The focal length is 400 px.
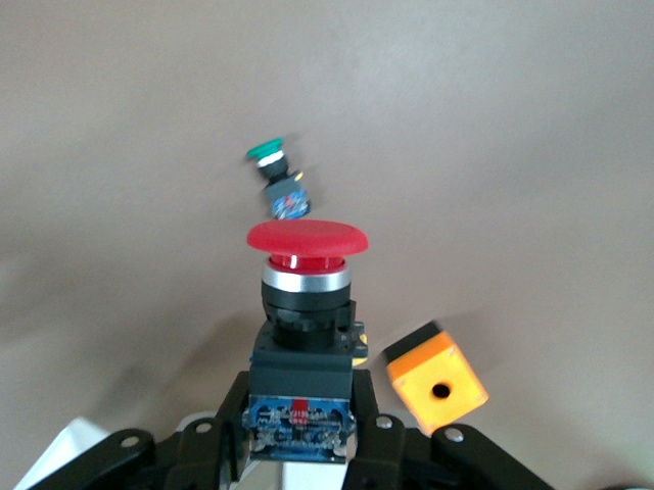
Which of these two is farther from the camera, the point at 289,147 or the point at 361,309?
the point at 361,309

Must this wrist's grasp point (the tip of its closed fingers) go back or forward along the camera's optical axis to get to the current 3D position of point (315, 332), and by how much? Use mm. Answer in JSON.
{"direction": "back", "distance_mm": 39}

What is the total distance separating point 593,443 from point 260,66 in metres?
0.604

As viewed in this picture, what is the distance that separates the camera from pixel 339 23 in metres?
0.370

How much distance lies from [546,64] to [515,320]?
10.80 inches

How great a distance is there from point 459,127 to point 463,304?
7.66 inches

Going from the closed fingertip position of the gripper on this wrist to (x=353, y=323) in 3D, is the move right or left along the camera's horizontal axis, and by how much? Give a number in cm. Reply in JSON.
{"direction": "right", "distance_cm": 1.9}

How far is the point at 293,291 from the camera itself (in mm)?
120

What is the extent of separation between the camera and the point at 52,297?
1.377 ft

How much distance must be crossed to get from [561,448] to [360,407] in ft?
1.709

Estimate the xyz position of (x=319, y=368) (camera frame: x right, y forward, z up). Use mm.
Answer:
(-3, 124, -38)

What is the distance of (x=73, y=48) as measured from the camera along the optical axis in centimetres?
36.3

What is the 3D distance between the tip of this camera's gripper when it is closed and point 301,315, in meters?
0.056

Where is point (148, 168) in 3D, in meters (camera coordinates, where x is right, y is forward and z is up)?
(-0.180, 0.393, 0.078)

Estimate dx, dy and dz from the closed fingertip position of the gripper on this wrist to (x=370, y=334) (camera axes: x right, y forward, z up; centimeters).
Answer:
(5.8, 28.7, -4.0)

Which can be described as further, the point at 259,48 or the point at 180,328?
the point at 180,328

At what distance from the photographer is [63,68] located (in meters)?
0.367

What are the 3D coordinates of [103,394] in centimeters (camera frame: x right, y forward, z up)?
(-25.9, 45.1, -17.0)

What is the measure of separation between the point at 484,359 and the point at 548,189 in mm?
207

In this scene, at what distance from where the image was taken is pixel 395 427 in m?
0.114

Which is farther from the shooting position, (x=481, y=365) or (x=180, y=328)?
(x=481, y=365)

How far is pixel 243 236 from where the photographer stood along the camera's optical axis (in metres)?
0.415

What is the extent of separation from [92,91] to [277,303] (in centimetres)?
36.5

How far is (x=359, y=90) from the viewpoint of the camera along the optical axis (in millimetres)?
385

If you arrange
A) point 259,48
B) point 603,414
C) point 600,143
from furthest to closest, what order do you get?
point 603,414 → point 600,143 → point 259,48

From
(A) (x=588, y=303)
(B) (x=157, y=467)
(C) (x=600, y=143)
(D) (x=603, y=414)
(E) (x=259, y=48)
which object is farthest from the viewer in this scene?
(D) (x=603, y=414)

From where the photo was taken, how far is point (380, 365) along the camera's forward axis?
460mm
